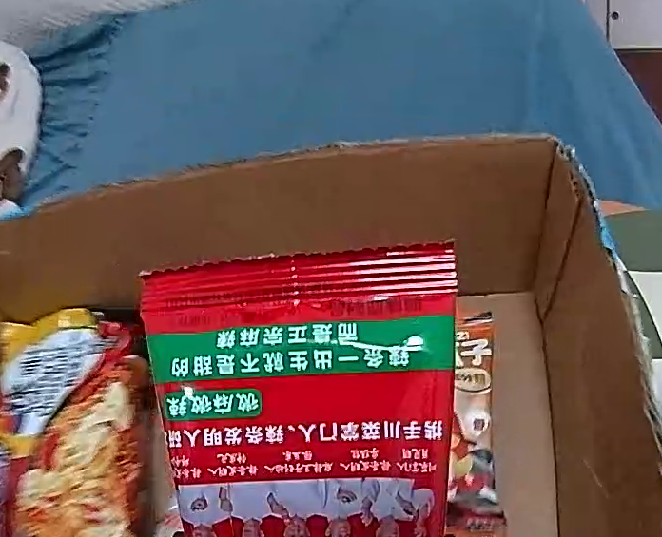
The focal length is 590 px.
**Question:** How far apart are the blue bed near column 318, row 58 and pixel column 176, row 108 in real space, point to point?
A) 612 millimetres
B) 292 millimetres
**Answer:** B

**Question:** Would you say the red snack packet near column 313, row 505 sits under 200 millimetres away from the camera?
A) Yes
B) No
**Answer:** A

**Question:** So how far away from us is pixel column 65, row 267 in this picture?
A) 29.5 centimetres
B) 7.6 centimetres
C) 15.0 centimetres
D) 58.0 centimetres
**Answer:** A

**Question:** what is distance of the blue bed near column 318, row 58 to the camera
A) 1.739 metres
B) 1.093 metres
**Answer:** B

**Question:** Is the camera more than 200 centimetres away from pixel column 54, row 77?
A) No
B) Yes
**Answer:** A

